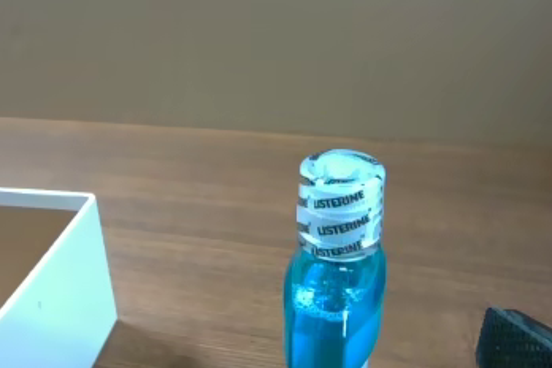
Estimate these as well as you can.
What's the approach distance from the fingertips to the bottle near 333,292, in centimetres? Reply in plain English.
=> Roughly 7.3 centimeters.
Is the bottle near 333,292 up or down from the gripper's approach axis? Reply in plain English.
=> It's down in the gripper's frame.
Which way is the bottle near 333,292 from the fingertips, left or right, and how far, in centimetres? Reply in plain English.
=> 3.1 centimeters right.
